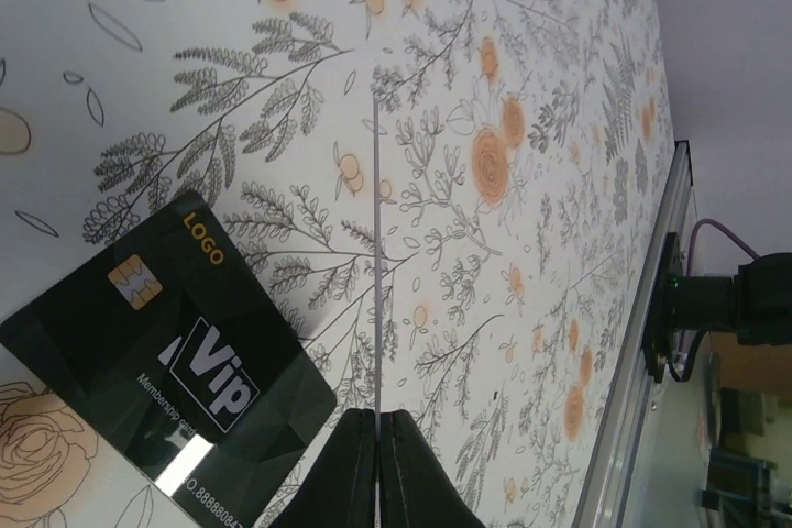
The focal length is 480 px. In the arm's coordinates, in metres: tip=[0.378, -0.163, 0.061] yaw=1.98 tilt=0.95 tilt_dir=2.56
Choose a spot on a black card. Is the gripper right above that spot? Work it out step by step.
Black card: pixel (164, 369)
Spot straight below the gripper: (231, 393)
Gap right in the picture ≈ -0.019 m
Gap up in the picture ≈ 0.009 m
Picture right, in the arm's axes = (cos(yaw), sin(yaw)) = (cos(1.98), sin(1.98)) = (-0.398, 0.917)
Picture up, in the arm's axes = (-sin(yaw), cos(yaw)) = (-0.917, -0.398)
Move = gap right × picture right + gap up × picture up = -0.019 × (-0.398, 0.917) + 0.009 × (-0.917, -0.398) = (-0.001, -0.021) m
Goal = tip + move = (0.378, -0.163) + (-0.001, -0.021) = (0.377, -0.184) m
Length of the move = √((-0.001)² + (-0.021)²) = 0.021 m
Lined up (within 0.02 m)? 0.021 ≥ 0.02, so no
